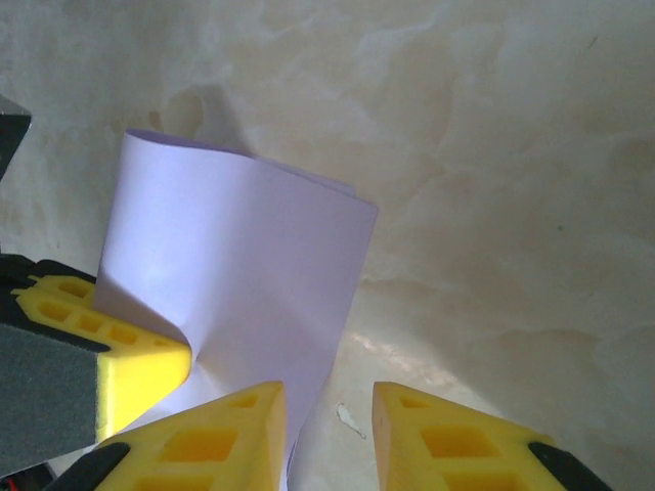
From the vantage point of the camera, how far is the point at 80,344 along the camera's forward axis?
0.416 feet

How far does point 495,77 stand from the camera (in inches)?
3.47

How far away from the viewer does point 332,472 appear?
0.133 metres

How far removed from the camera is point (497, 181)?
9.0cm

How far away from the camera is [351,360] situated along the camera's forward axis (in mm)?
122

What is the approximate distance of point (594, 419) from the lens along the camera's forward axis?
0.084 m

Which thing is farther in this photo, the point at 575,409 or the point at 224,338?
the point at 224,338

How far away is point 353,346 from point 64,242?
0.220 meters

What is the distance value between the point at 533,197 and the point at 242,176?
91 millimetres

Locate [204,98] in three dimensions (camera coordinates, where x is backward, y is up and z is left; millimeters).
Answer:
(-151, 57, 46)

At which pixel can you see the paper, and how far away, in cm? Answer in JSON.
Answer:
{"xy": [234, 267], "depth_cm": 14.2}

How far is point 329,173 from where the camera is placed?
119 millimetres

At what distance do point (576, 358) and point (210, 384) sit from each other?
0.129 meters

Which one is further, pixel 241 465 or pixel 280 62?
pixel 280 62

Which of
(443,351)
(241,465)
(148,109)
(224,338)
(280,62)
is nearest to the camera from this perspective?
(241,465)

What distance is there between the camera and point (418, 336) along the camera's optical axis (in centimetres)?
10.8

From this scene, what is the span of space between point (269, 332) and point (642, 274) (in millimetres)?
105

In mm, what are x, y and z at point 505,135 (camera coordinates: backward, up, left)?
(-88, 25, -39)
